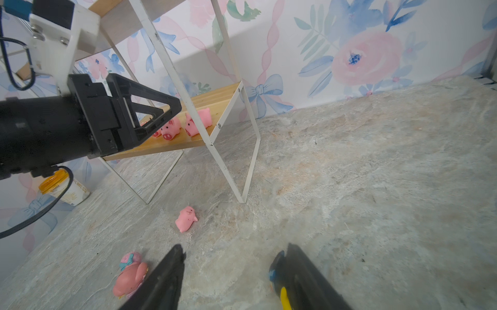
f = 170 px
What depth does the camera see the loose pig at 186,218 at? Its depth is about 0.350 m.
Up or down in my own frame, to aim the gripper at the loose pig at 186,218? Move the gripper down.
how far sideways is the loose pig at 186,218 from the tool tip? Just about 0.105 m to the left.
